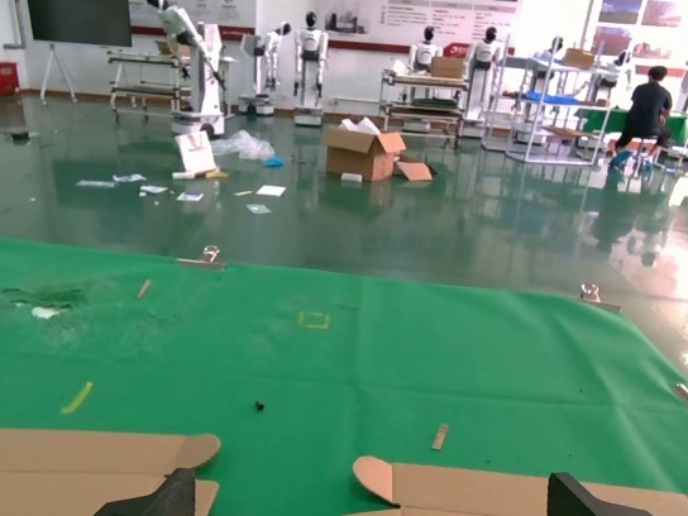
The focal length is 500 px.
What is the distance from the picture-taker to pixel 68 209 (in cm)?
305.7

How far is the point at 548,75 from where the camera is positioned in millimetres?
5065

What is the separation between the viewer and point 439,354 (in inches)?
22.35

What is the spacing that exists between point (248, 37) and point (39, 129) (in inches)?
108.76

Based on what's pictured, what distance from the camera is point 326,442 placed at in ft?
1.388

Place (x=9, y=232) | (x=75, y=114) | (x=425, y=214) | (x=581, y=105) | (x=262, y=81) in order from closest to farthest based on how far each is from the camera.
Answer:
(x=9, y=232), (x=425, y=214), (x=581, y=105), (x=75, y=114), (x=262, y=81)

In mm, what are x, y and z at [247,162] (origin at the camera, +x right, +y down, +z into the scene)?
(-875, -862, 4505)

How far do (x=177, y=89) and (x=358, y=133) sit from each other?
9.464ft

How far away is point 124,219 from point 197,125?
2589 millimetres

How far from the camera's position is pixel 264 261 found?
2618 millimetres

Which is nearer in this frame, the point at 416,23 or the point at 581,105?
the point at 581,105

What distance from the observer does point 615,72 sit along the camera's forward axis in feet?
17.086

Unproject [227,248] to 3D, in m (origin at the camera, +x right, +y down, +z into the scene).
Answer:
(-0.641, -0.051, 2.718)

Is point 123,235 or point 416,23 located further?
point 416,23

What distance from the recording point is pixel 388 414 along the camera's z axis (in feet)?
1.523

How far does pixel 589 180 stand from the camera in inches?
191.04

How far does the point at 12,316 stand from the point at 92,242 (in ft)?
7.444

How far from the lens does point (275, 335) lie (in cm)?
58.2

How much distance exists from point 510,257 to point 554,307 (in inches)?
96.05

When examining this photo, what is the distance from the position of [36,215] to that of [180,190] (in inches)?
38.13

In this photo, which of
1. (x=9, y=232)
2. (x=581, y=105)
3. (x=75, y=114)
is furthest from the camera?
(x=75, y=114)

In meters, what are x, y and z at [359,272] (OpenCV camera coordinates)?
(0.083, 0.078, 2.626)

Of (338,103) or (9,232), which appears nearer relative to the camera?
(9,232)
